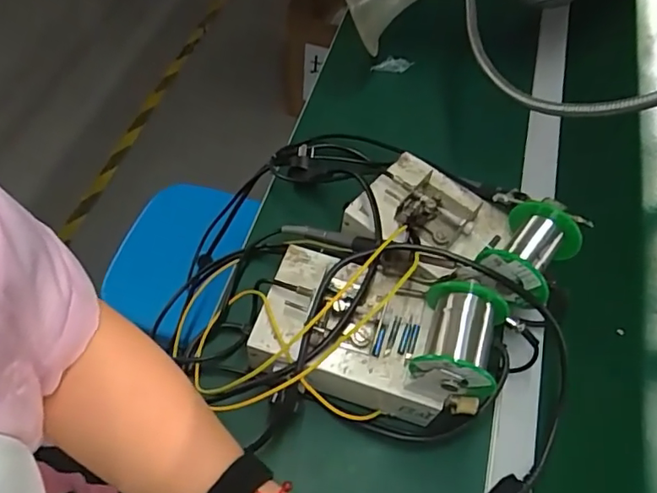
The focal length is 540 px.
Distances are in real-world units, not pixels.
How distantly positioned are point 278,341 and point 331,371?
2.12 inches

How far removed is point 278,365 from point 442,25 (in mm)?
502

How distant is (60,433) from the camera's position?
11.94 inches

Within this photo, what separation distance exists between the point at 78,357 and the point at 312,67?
1.432 meters

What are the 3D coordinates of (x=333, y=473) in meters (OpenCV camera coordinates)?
(0.004, 0.210, 0.496)

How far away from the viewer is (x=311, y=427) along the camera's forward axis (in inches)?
20.00

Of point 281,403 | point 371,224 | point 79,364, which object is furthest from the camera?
point 371,224

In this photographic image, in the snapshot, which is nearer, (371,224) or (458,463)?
(458,463)

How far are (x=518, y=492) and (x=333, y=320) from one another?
216 mm

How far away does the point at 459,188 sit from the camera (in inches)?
23.09

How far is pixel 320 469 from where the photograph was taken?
496mm

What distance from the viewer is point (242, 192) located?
0.710 m

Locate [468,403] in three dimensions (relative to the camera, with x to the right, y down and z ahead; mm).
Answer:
(124, 139, 474)

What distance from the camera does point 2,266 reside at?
0.799 feet

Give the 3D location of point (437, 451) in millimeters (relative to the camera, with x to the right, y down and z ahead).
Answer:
(102, 192, 501)

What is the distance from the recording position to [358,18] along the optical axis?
727 mm

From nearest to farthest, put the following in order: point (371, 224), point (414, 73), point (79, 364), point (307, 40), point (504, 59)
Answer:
point (79, 364)
point (371, 224)
point (414, 73)
point (504, 59)
point (307, 40)

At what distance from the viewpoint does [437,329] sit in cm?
44.2

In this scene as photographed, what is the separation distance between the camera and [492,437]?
0.515 metres

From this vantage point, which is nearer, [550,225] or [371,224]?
[550,225]

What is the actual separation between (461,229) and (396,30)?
0.351 metres

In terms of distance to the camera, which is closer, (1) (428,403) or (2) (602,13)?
(1) (428,403)

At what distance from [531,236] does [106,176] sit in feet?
4.757
